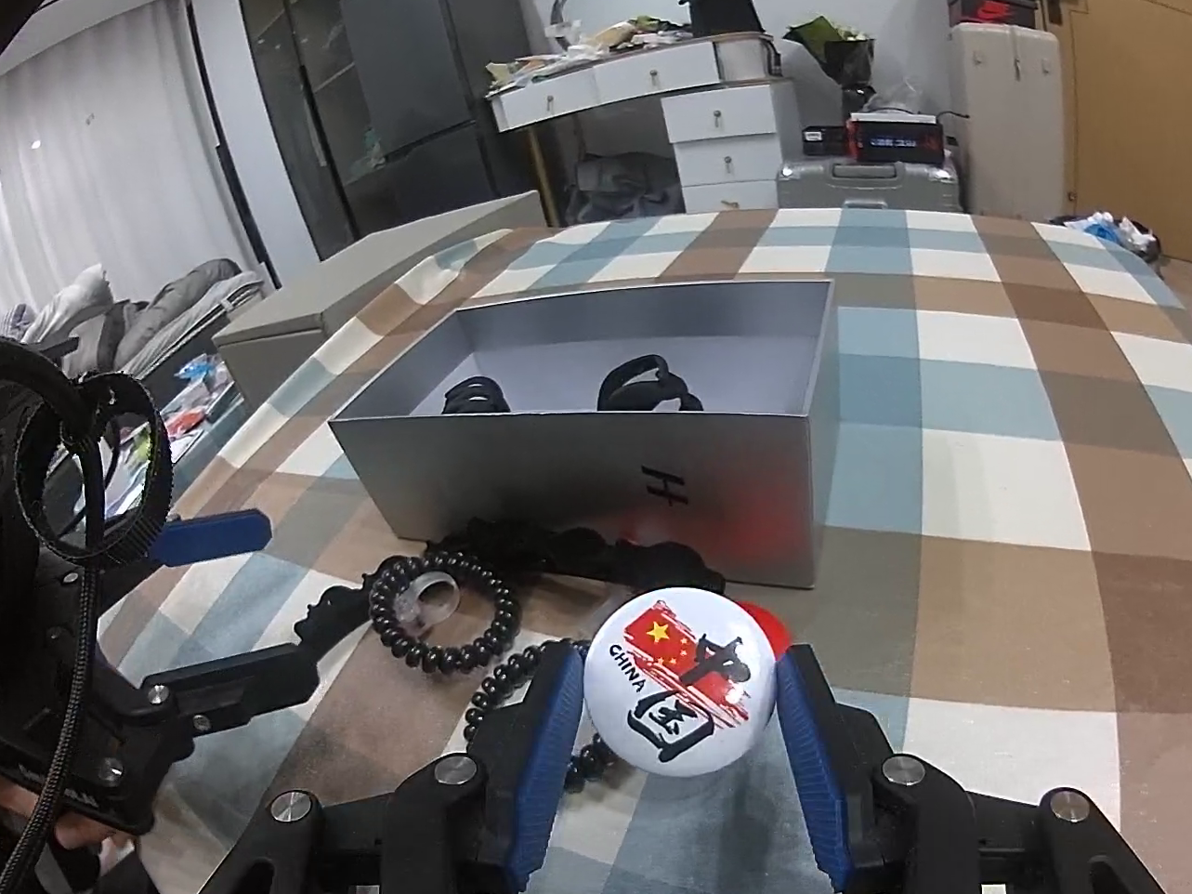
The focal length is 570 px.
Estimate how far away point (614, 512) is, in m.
0.175
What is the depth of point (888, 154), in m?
1.125
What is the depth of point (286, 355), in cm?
51.4
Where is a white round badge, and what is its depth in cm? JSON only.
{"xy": [678, 672], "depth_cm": 11.8}
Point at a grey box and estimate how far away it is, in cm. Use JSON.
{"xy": [730, 479], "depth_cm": 15.4}
